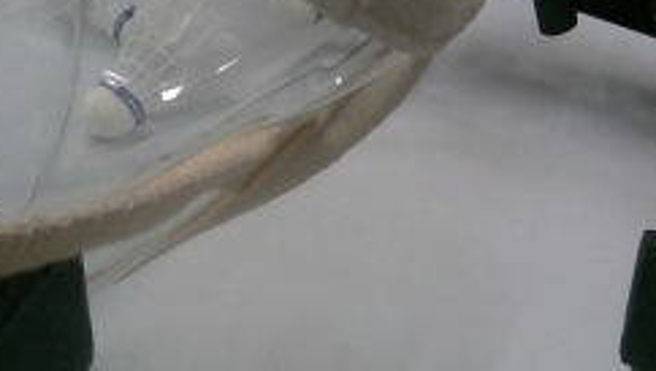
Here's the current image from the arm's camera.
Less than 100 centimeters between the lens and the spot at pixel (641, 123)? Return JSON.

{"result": true}

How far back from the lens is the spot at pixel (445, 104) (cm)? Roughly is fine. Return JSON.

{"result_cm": 36}

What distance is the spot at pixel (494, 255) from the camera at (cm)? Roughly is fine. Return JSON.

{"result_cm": 26}

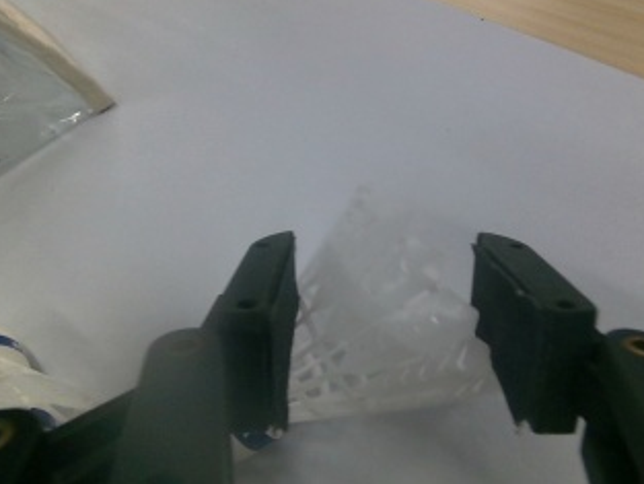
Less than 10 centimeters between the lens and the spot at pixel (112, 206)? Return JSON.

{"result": false}

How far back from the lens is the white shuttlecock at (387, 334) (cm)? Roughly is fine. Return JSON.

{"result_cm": 12}

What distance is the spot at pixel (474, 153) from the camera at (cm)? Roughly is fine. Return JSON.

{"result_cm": 17}

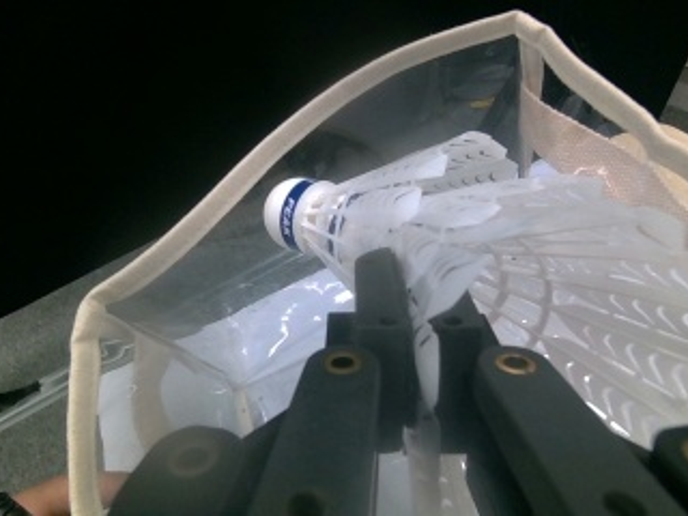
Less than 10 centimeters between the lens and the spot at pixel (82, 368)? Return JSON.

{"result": false}

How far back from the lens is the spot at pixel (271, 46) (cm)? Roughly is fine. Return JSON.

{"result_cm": 83}

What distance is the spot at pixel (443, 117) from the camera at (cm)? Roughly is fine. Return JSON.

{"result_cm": 25}

